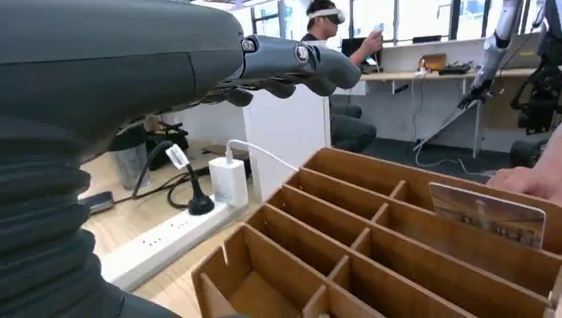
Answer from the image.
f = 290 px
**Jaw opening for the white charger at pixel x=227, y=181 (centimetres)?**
5.4 cm

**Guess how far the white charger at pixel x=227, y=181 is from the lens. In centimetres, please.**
40.8 cm

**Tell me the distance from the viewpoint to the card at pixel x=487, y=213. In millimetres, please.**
158 mm

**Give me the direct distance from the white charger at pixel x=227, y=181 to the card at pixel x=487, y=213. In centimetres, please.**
31.3 cm

